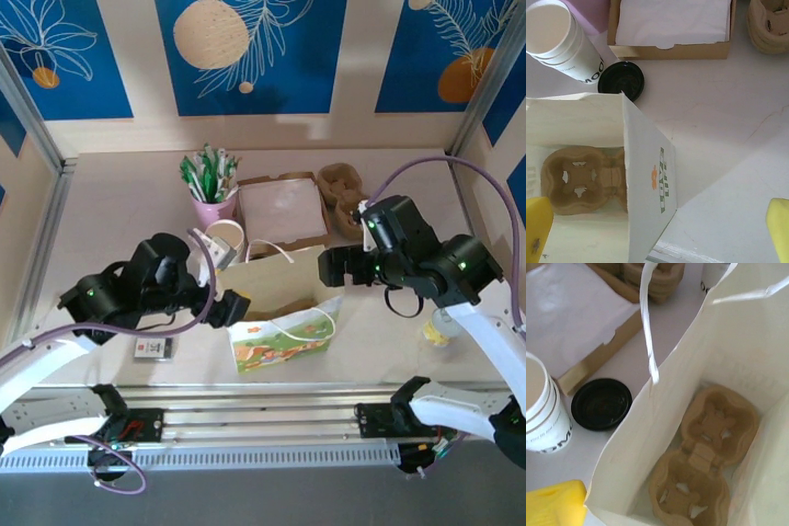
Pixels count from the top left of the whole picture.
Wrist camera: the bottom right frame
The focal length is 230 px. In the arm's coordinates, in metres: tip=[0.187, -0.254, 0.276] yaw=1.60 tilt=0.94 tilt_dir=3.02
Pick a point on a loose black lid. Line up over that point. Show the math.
Loose black lid: pixel (602, 403)
Spot straight below the gripper: (662, 513)
Offset right in the image ≈ -0.096 m
Offset up in the image ≈ 0.161 m
Image right, in the arm's axes = (cos(yaw), sin(yaw)) = (cos(1.60), sin(1.60)) = (-0.029, 1.000)
Image up, in the arm's axes = (-sin(yaw), cos(yaw)) = (-1.000, -0.029)
Move = offset right × image right + offset up × image up = -0.096 × (-0.029, 1.000) + 0.161 × (-1.000, -0.029) = (-0.158, -0.101) m
Goal = tip + move = (0.187, -0.254) + (-0.158, -0.101) = (0.029, -0.355) m
Distance to move = √((-0.158)² + (-0.101)²) = 0.188 m
Lined up to begin with (within 0.02 m)? 0.188 ≥ 0.02, so no
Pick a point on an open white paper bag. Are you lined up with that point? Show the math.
Open white paper bag: pixel (784, 352)
Spot straight below the gripper: (662, 513)
Offset right in the image ≈ 0.115 m
Offset up in the image ≈ 0.151 m
Image right, in the arm's axes = (cos(yaw), sin(yaw)) = (cos(1.60), sin(1.60)) = (-0.029, 1.000)
Image up, in the arm's axes = (-sin(yaw), cos(yaw)) = (-1.000, -0.029)
Move = offset right × image right + offset up × image up = 0.115 × (-0.029, 1.000) + 0.151 × (-1.000, -0.029) = (-0.154, 0.111) m
Goal = tip + move = (0.187, -0.254) + (-0.154, 0.111) = (0.033, -0.143) m
Distance to move = √((-0.154)² + 0.111²) = 0.190 m
Lined up (within 0.02 m)? 0.190 ≥ 0.02, so no
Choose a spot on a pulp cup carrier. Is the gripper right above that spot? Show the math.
Pulp cup carrier: pixel (701, 461)
Spot straight below the gripper: (662, 513)
Offset right in the image ≈ 0.055 m
Offset up in the image ≈ 0.067 m
Image right, in the arm's axes = (cos(yaw), sin(yaw)) = (cos(1.60), sin(1.60)) = (-0.029, 1.000)
Image up, in the arm's axes = (-sin(yaw), cos(yaw)) = (-1.000, -0.029)
Move = offset right × image right + offset up × image up = 0.055 × (-0.029, 1.000) + 0.067 × (-1.000, -0.029) = (-0.069, 0.053) m
Goal = tip + move = (0.187, -0.254) + (-0.069, 0.053) = (0.118, -0.201) m
Distance to move = √((-0.069)² + 0.053²) = 0.087 m
Lined up (within 0.02 m)? 0.087 ≥ 0.02, so no
